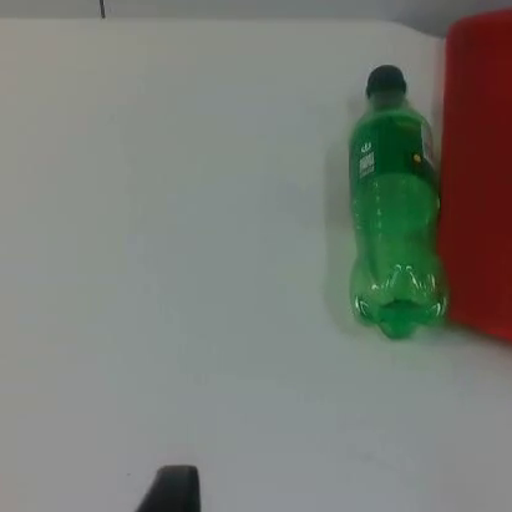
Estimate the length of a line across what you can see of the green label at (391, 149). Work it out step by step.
Actual size ≈ 5.5 cm
Edge pixels: (352, 149), (431, 151)
Size in the image = √((431 − 352)² + (151 − 149)²) = 79 px
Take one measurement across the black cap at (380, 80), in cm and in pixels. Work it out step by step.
Actual size ≈ 2.8 cm
Edge pixels: (367, 82), (403, 78)
Size in the image = √((403 − 367)² + (82 − 78)²) = 36 px
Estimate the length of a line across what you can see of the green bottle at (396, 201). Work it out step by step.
Actual size ≈ 5.8 cm
Edge pixels: (352, 205), (439, 198)
Size in the image = √((439 − 352)² + (205 − 198)²) = 87 px
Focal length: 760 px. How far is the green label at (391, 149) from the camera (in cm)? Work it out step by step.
Distance = focal length × actual size / size in the image = 760 × 5.5 / 79 = 52.9 cm
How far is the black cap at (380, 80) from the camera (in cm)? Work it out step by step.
Distance = focal length × actual size / size in the image = 760 × 2.8 / 36 = 59.1 cm
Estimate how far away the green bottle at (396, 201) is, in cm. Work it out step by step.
Distance = focal length × actual size / size in the image = 760 × 5.8 / 87 = 50.7 cm
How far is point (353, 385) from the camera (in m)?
0.48
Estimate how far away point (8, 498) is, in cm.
43.0
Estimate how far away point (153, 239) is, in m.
0.55
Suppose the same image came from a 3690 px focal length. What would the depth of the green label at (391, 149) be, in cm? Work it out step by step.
Distance = focal length × actual size / size in the image = 3690 × 5.5 / 79 = 256.9 cm
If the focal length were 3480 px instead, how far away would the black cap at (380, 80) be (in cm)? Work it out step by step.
Distance = focal length × actual size / size in the image = 3480 × 2.8 / 36 = 270.7 cm
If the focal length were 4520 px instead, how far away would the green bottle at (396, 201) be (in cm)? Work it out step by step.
Distance = focal length × actual size / size in the image = 4520 × 5.8 / 87 = 301.3 cm
